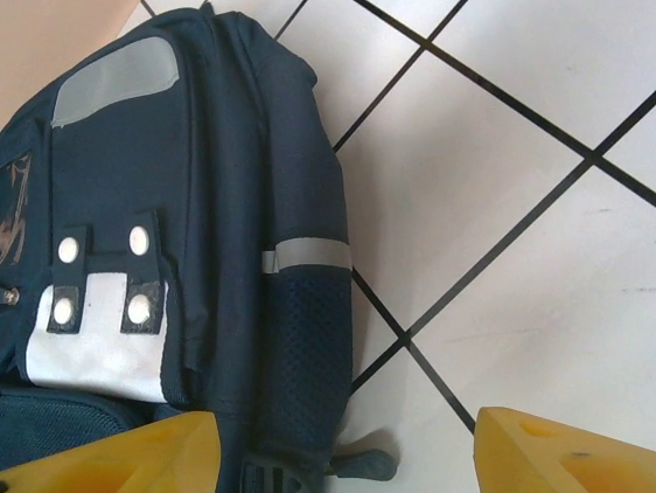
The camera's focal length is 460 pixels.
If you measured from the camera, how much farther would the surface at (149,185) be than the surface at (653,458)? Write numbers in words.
seventeen centimetres

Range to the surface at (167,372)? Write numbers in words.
twenty centimetres

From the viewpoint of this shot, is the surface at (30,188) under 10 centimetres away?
no

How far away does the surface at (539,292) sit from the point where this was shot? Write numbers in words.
seventeen centimetres

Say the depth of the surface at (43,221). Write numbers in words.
twenty-eight centimetres

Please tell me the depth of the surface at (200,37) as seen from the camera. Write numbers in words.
twenty-three centimetres

